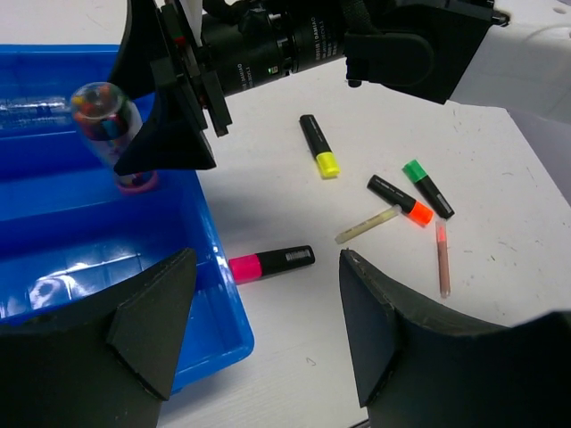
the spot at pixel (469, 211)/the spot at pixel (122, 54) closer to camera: The spot at pixel (122, 54).
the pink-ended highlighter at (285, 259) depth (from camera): 40.8 centimetres.
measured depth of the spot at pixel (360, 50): 21.6 centimetres.
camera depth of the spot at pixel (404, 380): 7.2 centimetres.
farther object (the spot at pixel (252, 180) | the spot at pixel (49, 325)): The spot at pixel (252, 180).
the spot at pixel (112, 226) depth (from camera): 36.3 centimetres.
